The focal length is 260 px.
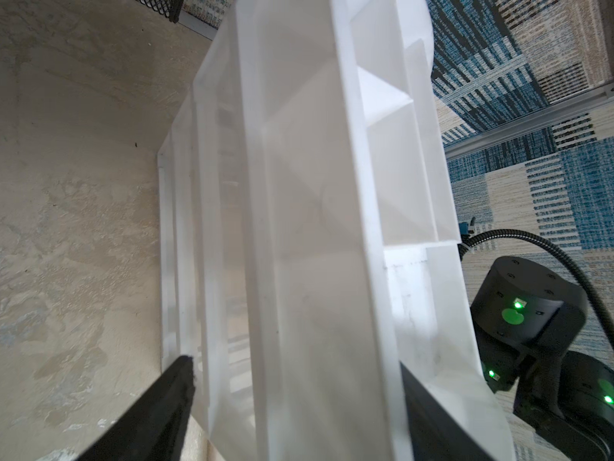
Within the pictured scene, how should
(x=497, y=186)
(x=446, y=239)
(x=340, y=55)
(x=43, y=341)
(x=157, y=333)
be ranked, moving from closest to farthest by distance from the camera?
(x=340, y=55), (x=446, y=239), (x=43, y=341), (x=157, y=333), (x=497, y=186)

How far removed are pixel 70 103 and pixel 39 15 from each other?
87 mm

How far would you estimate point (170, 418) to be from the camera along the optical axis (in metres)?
0.076

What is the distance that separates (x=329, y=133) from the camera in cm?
8.2

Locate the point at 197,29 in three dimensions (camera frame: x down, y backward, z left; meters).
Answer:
(-0.268, -0.349, 0.157)

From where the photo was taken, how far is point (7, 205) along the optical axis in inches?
7.92

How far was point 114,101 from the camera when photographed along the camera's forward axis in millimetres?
264

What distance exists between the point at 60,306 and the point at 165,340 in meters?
0.092

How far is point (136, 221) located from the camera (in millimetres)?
260

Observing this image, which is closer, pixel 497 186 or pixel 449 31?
pixel 449 31

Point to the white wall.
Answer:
[313, 198]

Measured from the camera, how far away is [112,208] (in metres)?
0.249

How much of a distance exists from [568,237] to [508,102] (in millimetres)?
315

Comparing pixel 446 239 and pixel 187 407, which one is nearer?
pixel 187 407

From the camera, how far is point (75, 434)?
210 mm

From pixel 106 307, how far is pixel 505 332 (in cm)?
38.0

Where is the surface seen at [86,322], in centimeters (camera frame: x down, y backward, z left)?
(7.8, -22.4, 20.2)

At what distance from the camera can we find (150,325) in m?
0.255
